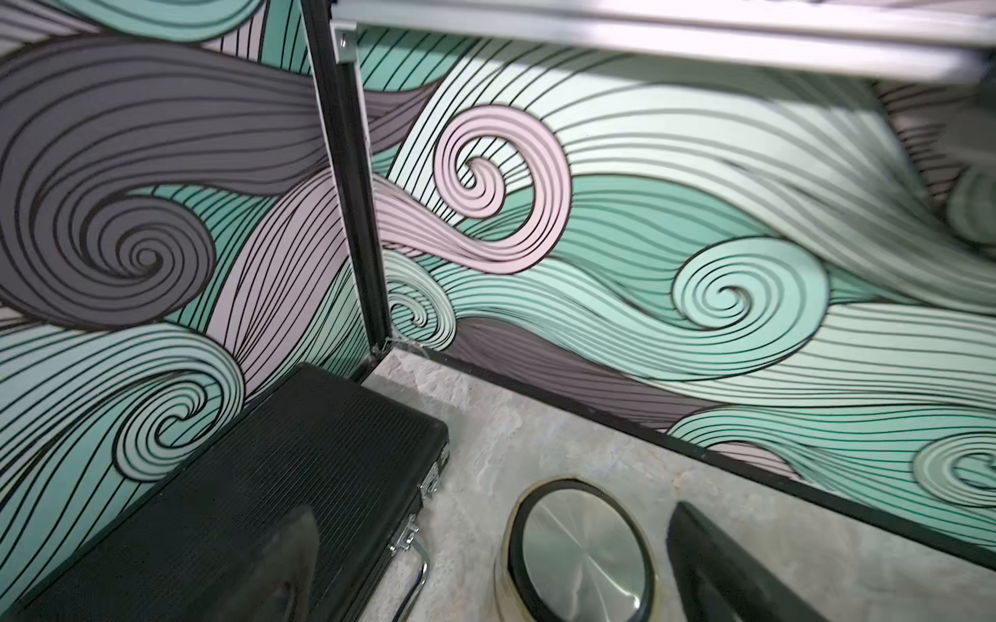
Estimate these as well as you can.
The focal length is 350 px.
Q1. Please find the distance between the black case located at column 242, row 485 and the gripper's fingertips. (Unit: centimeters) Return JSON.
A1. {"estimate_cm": 32.3}

